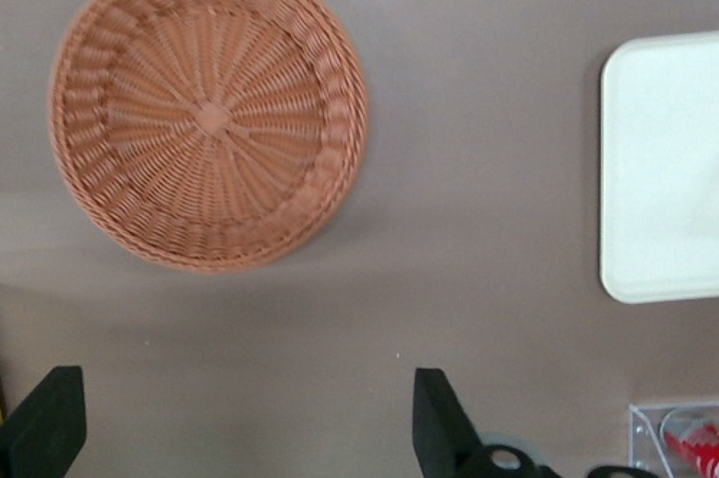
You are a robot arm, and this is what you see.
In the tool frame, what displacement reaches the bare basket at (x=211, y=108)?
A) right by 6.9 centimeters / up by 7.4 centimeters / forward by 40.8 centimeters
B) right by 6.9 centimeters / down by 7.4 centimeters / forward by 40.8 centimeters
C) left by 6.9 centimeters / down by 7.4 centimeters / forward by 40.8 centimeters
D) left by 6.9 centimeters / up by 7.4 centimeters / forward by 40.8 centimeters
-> D) left by 6.9 centimeters / up by 7.4 centimeters / forward by 40.8 centimeters
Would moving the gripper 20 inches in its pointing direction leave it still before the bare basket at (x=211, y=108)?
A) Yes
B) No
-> B) No
